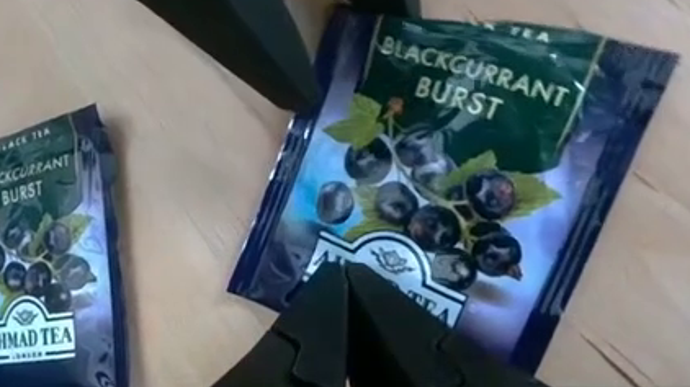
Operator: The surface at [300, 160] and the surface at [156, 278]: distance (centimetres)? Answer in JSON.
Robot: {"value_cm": 4.8}
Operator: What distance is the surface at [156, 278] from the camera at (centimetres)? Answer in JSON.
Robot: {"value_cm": 13.0}
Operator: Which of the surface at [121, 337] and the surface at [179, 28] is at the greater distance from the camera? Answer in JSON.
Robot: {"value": "surface at [121, 337]"}
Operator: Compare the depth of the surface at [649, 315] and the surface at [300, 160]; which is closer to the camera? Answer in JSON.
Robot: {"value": "surface at [649, 315]"}
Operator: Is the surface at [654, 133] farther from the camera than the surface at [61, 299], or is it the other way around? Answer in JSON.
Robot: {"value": "surface at [61, 299]"}
